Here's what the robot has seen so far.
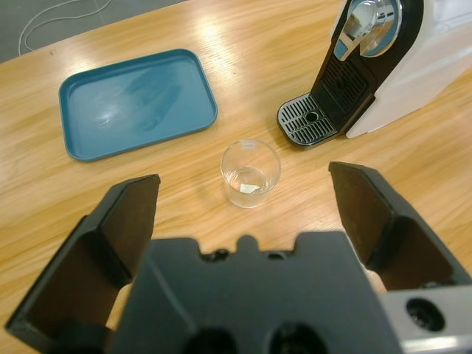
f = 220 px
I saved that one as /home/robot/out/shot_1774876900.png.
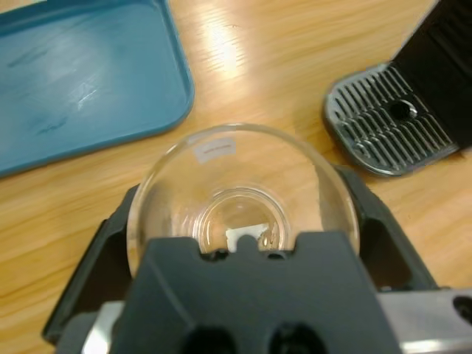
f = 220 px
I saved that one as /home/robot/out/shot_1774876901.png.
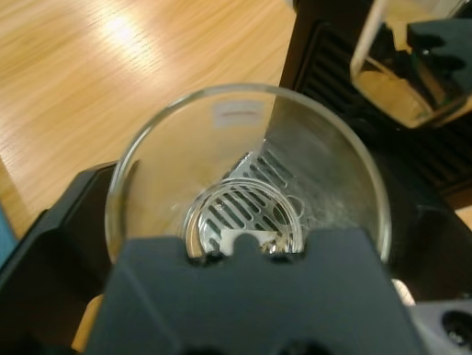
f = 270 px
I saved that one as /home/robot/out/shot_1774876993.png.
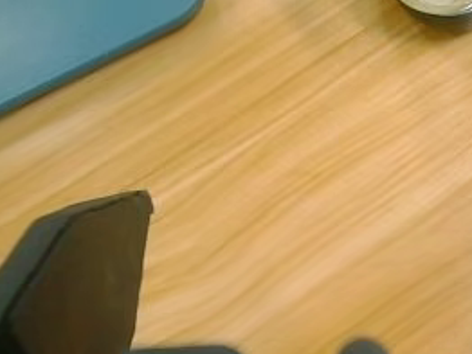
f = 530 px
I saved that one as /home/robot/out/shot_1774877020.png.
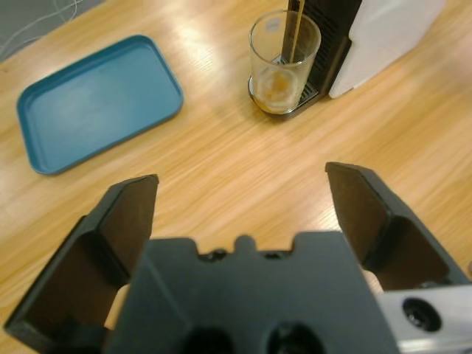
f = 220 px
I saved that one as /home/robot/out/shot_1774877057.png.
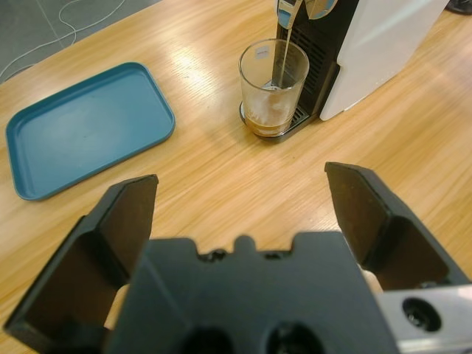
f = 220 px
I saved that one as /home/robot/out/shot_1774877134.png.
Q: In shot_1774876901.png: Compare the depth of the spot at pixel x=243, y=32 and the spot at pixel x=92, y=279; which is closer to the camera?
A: spot at pixel x=92, y=279
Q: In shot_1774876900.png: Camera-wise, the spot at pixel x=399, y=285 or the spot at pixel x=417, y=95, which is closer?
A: spot at pixel x=399, y=285
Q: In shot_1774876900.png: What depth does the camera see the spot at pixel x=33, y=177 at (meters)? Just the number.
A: 0.322
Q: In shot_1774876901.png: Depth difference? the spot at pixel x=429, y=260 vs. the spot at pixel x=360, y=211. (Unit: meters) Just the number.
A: 0.066
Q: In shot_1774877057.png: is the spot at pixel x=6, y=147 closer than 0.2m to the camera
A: nope
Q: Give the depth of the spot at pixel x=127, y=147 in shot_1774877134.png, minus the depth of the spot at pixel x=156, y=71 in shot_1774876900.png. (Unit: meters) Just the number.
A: -0.068
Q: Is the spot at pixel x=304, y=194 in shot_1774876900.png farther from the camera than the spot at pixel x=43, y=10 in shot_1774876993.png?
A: yep
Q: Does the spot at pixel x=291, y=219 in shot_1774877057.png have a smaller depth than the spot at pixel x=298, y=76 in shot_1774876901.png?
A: nope
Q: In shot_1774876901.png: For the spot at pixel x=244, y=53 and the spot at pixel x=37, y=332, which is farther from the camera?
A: spot at pixel x=244, y=53
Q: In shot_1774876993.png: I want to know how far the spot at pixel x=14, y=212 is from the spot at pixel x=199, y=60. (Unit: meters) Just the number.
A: 0.167
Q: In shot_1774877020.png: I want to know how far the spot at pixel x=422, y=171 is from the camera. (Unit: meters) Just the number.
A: 0.282
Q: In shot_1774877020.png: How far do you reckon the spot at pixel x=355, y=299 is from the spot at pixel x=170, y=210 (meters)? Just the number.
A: 0.114
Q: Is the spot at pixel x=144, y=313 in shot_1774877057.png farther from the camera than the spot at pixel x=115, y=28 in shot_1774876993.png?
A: nope
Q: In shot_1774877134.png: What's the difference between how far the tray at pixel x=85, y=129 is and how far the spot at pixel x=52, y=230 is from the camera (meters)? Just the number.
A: 0.050
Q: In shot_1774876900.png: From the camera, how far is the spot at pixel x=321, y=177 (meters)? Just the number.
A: 0.342
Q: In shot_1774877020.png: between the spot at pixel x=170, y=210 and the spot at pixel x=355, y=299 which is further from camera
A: spot at pixel x=170, y=210
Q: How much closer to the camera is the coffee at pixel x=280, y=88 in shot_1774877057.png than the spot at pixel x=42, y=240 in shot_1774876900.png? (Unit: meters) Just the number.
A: 0.044
